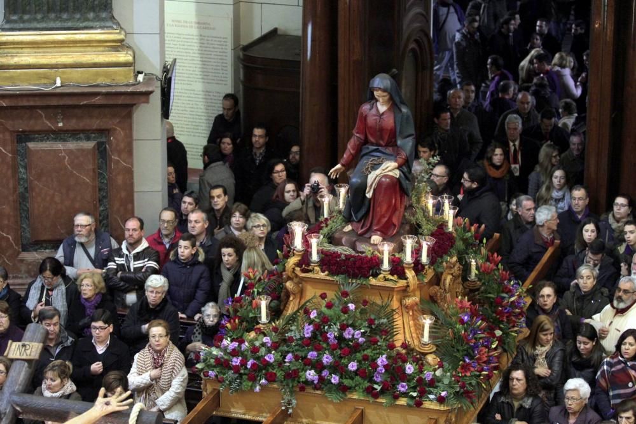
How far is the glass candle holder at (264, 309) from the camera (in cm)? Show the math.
Edge pixels: (264, 294), (264, 324)
Actual size ≈ 24.0 cm
Size in pixels = 324 − 294 = 30 px
Focal length ≈ 1470 px
Depth = focal length × actual size ÷ size in pixels = 1470 × 24.0 ÷ 30 = 1176.0 cm
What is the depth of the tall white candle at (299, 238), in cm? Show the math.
Edge pixels: (298, 222), (298, 251)
Actual size ≈ 23.3 cm
Size in pixels = 251 − 222 = 29 px
Depth = focal length × actual size ÷ size in pixels = 1470 × 23.3 ÷ 29 = 1181.1 cm
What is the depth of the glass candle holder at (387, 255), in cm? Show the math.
Edge pixels: (386, 241), (386, 273)
Actual size ≈ 25.2 cm
Size in pixels = 273 − 241 = 32 px
Depth = focal length × actual size ÷ size in pixels = 1470 × 25.2 ÷ 32 = 1157.6 cm
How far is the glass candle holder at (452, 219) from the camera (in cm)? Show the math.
Edge pixels: (453, 205), (448, 231)
Actual size ≈ 22.9 cm
Size in pixels = √((453 − 448)² + (231 − 205)²) = 26 px
Depth = focal length × actual size ÷ size in pixels = 1470 × 22.9 ÷ 26 = 1294.7 cm
